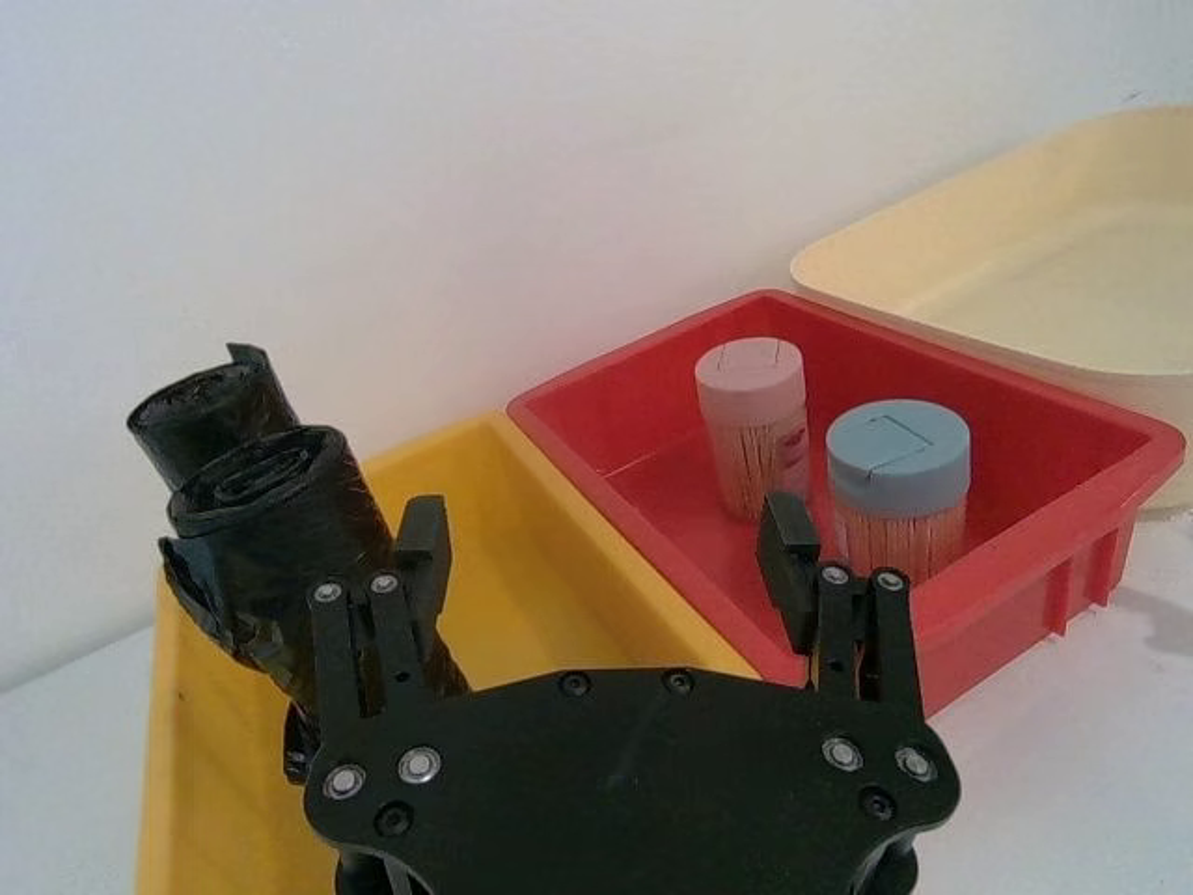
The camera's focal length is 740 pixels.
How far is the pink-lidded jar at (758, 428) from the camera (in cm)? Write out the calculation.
Physical size ≈ 4.5 cm
Opposite edges: (706, 434), (806, 423)
Apparent size = √((806 − 706)² + (434 − 423)²) = 101 px
Distance from the camera = focal length × physical size ÷ apparent size = 740 × 4.5 ÷ 101 = 33.0 cm
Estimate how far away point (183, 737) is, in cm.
23.8
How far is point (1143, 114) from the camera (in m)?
0.55
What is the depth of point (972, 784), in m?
0.24
